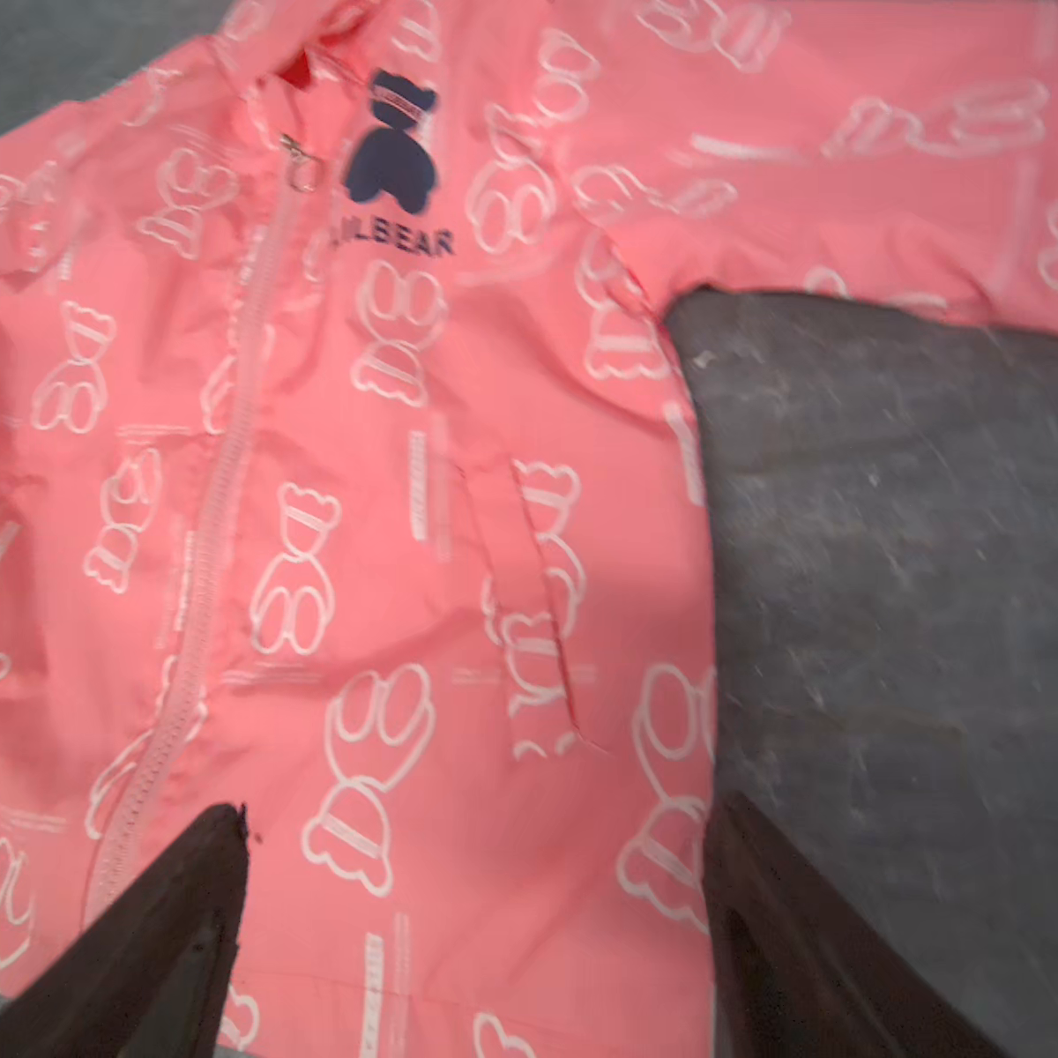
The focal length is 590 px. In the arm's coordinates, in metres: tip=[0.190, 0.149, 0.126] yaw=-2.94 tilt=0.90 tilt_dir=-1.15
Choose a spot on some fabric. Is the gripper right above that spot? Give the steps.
Fabric: pixel (278, 545)
Where the gripper would land: (556, 826)
Offset right in the picture ≈ -0.118 m
Offset up in the picture ≈ 0.102 m
Picture right, in the arm's axes = (cos(yaw), sin(yaw)) = (cos(-2.94), sin(-2.94)) = (-0.980, -0.200)
Picture up, in the arm's axes = (-sin(yaw), cos(yaw)) = (0.200, -0.980)
Move = offset right × picture right + offset up × picture up = -0.118 × (-0.980, -0.200) + 0.102 × (0.200, -0.980) = (0.136, -0.076) m
Goal = tip + move = (0.190, 0.149) + (0.136, -0.076) = (0.326, 0.073) m
Distance to move = √(0.136² + (-0.076)²) = 0.156 m
Lined up (within 0.02 m)? 0.156 ≥ 0.02, so no
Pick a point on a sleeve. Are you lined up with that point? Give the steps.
Sleeve: pixel (1047, 167)
Where the gripper would land: (556, 826)
Offset right in the picture ≈ 0.199 m
Offset up in the picture ≈ 0.215 m
Picture right, in the arm's axes = (cos(yaw), sin(yaw)) = (cos(-2.94), sin(-2.94)) = (-0.980, -0.200)
Picture up, in the arm's axes = (-sin(yaw), cos(yaw)) = (0.200, -0.980)
Move = offset right × picture right + offset up × picture up = 0.199 × (-0.980, -0.200) + 0.215 × (0.200, -0.980) = (-0.152, -0.251) m
Goal = tip + move = (0.190, 0.149) + (-0.152, -0.251) = (0.038, -0.102) m
Distance to move = √((-0.152)² + (-0.251)²) = 0.293 m
Lined up (within 0.02 m)? 0.293 ≥ 0.02, so no
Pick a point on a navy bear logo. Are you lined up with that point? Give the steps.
Navy bear logo: pixel (389, 163)
Where the gripper would land: (556, 826)
Offset right in the picture ≈ -0.064 m
Offset up in the picture ≈ 0.271 m
Picture right, in the arm's axes = (cos(yaw), sin(yaw)) = (cos(-2.94), sin(-2.94)) = (-0.980, -0.200)
Picture up, in the arm's axes = (-sin(yaw), cos(yaw)) = (0.200, -0.980)
Move = offset right × picture right + offset up × picture up = -0.064 × (-0.980, -0.200) + 0.271 × (0.200, -0.980) = (0.117, -0.253) m
Goal = tip + move = (0.190, 0.149) + (0.117, -0.253) = (0.307, -0.104) m
Distance to move = √(0.117² + (-0.253)²) = 0.279 m
Lined up (within 0.02 m)? 0.279 ≥ 0.02, so no
